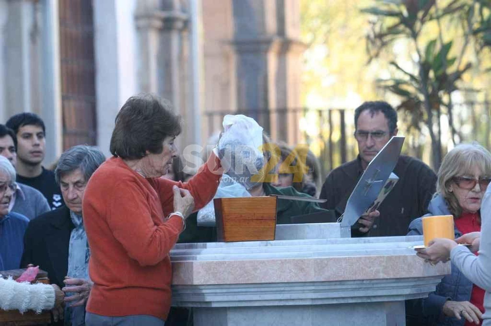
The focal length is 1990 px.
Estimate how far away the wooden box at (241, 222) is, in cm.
826.6
